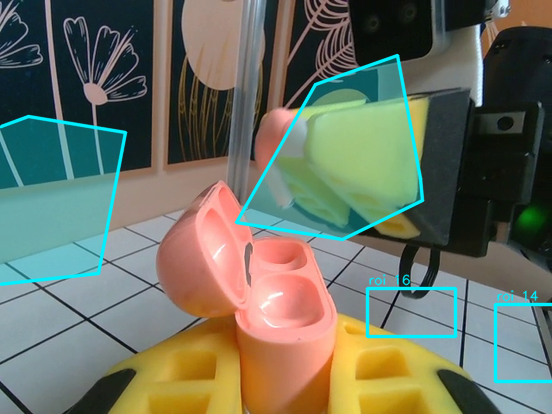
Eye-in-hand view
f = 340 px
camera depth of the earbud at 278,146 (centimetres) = 11.1
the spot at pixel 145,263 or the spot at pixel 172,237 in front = spot at pixel 172,237
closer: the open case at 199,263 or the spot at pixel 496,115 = open case at 199,263
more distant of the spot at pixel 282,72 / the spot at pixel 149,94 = spot at pixel 282,72
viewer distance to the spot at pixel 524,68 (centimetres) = 19.1
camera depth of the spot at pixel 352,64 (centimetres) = 73.1
